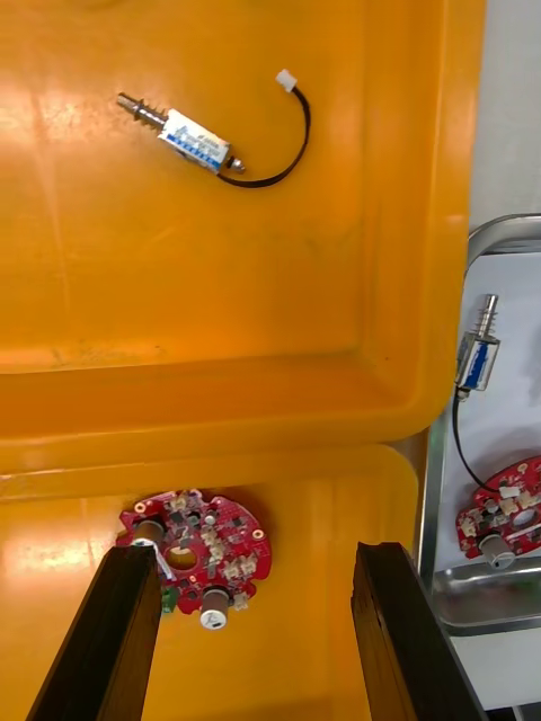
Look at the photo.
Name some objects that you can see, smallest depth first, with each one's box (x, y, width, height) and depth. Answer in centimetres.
- silver solenoid: [117, 70, 194, 118], 19.2 cm
- orange plastic tray: [0, 0, 484, 473], 22.8 cm
- red circuit board: [116, 490, 156, 124], 25.8 cm
- red circuit board: [455, 456, 86, 103], 27.0 cm
- metal tray: [416, 214, 125, 421], 29.0 cm
- orange plastic tray: [0, 446, 417, 275], 30.4 cm

